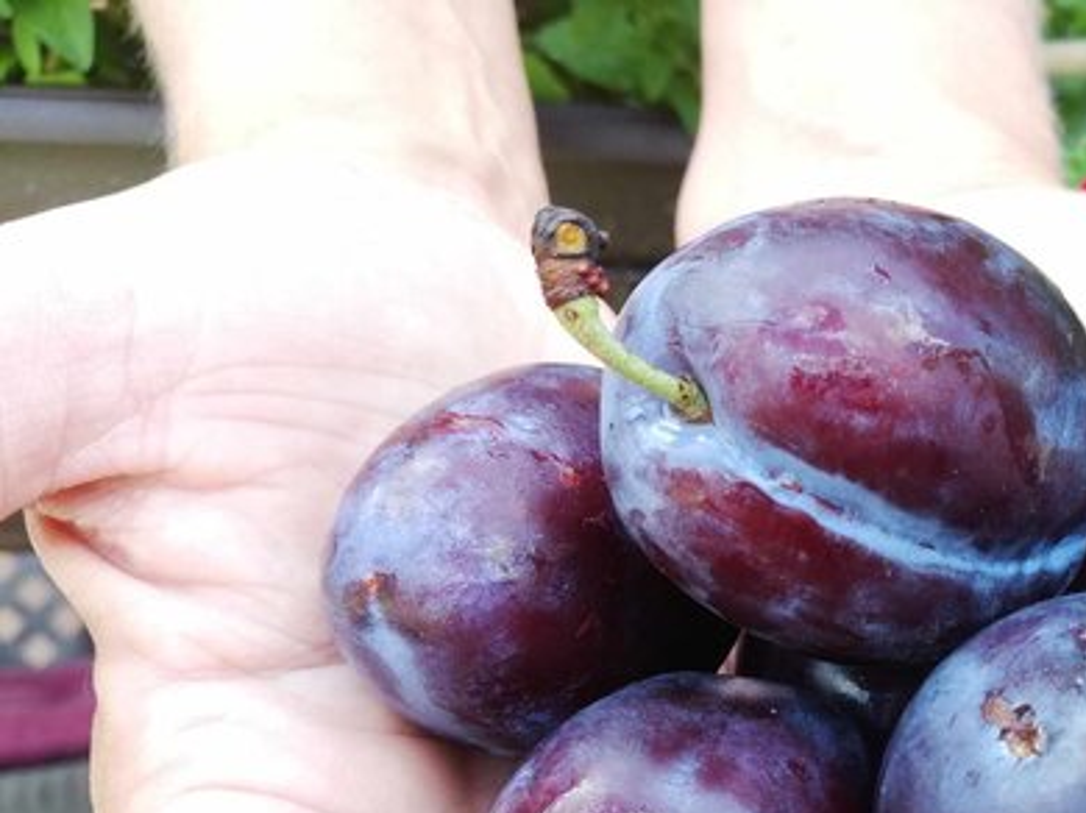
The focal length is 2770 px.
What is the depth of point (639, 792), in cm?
28.4
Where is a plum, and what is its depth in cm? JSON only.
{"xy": [850, 421], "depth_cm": 28.2}
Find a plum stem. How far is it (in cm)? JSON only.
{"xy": [583, 307], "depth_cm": 27.7}
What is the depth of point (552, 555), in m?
0.314
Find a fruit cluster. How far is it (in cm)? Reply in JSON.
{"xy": [903, 636], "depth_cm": 29.3}
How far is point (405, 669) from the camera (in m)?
0.317
